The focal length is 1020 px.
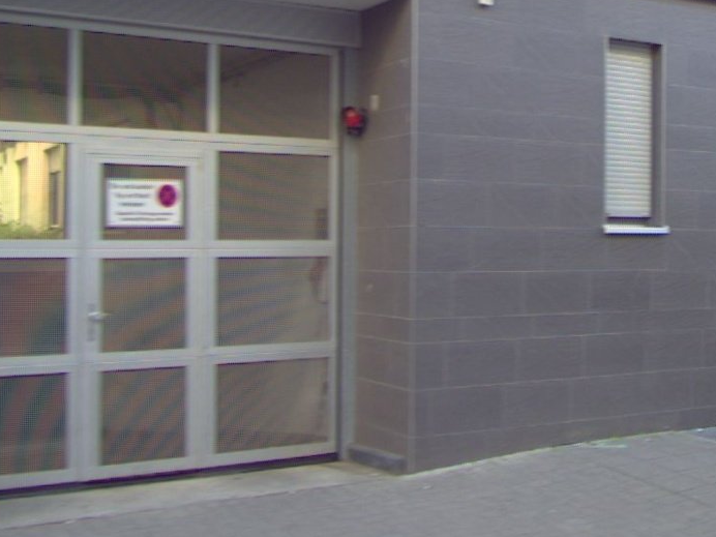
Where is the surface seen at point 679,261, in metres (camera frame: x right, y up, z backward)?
(2.52, 0.06, -7.86)

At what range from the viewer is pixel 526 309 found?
7170mm

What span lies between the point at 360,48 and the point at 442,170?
46.0 inches

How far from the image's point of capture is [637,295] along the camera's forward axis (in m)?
7.67

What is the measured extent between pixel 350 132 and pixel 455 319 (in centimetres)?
149

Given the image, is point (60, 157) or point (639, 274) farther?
point (639, 274)

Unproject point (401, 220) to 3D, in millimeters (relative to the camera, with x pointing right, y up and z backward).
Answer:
(301, 305, -6791)

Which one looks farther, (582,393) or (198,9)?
(582,393)

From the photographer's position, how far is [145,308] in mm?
12173

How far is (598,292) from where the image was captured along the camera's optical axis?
7487 mm

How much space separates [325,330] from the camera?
741 cm

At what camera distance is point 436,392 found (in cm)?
682

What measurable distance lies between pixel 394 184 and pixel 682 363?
2.82 meters

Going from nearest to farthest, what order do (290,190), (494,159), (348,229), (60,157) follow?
1. (60,157)
2. (494,159)
3. (348,229)
4. (290,190)

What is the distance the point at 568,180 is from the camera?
736 centimetres

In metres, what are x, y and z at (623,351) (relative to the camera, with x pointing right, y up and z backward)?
(2.01, -0.59, -7.61)

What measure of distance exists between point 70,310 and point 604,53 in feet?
13.9

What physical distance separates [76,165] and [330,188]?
181cm

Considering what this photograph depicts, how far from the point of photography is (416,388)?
674 cm

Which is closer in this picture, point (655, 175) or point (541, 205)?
point (541, 205)

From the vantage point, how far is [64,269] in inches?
257

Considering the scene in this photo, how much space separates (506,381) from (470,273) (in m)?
0.78

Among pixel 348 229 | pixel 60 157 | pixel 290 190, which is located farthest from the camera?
pixel 290 190
